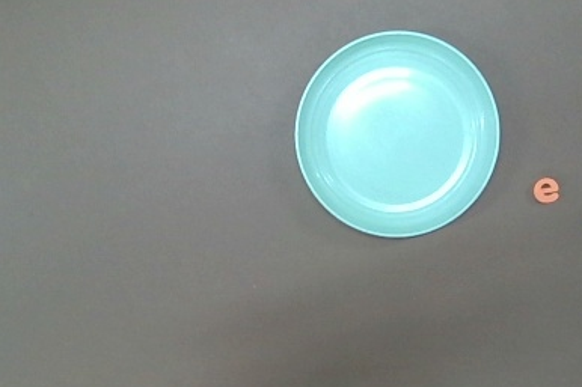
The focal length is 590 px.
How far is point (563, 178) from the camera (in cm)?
59.3
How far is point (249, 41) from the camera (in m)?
0.576
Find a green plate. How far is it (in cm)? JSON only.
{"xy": [398, 124], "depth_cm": 58.0}
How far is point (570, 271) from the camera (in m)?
0.606
